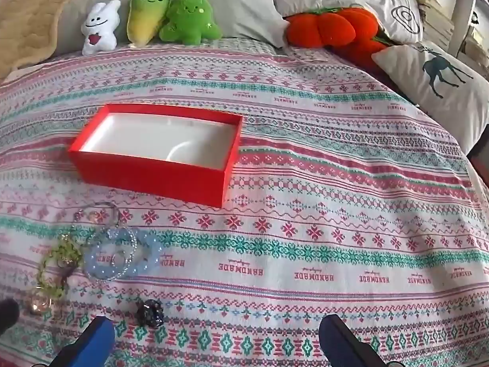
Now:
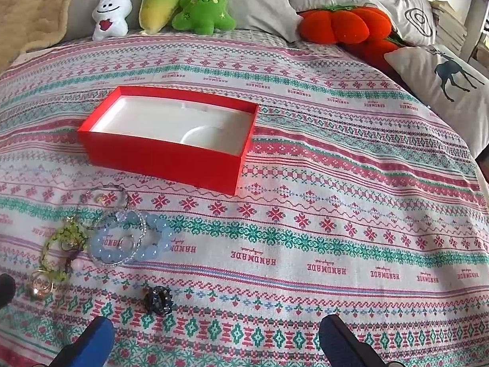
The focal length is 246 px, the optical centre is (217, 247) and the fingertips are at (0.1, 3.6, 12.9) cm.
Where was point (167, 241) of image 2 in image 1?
[157, 256]
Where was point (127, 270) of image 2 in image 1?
[120, 285]
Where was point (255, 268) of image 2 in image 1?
[243, 279]
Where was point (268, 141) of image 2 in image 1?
[255, 151]
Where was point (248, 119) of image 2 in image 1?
[232, 132]
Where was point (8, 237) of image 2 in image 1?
[6, 256]
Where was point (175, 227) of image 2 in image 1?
[164, 242]
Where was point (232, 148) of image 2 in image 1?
[217, 162]
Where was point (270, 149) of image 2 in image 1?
[256, 160]
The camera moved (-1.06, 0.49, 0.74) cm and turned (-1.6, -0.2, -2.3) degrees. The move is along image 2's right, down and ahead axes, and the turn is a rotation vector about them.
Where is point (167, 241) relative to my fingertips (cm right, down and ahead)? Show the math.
Match in image 1: (157, 256)
Lens distortion: small
Corrected for the turn = (157, 256) rotated by (1.6, 0.2, 2.3) degrees = (158, 247)
Parallax in x = 158 - 167 = -9 px, too small to triangulate
Estimated depth ≈ 21.6 cm
Right of the camera = (x - centre x) * depth / focal length = (167 - 217) * 21.6 / 246 = -4.4 cm
Down from the camera = (y - centre y) * depth / focal length = (241 - 247) * 21.6 / 246 = -0.5 cm
Offset = (right, down, depth) - fingertips = (-4.4, -0.5, 21.6) - (0.1, 3.6, 12.9) = (-4.5, -4.1, 8.7) cm
Between the fingers? no
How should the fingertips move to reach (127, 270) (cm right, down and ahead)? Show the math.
Match in image 1: (120, 285)
Lens distortion: small
Corrected for the turn = (120, 285) rotated by (1.6, 0.2, 2.3) degrees = (120, 274)
Parallax in x = 120 - 127 = -7 px, too small to triangulate
Estimated depth ≈ 20.5 cm
Right of the camera ≈ -7.9 cm
Down from the camera ≈ 2.0 cm
Offset = (right, down, depth) - fingertips = (-7.9, 2.0, 20.5) - (0.1, 3.6, 12.9) = (-8.0, -1.6, 7.6) cm
Between the fingers? no
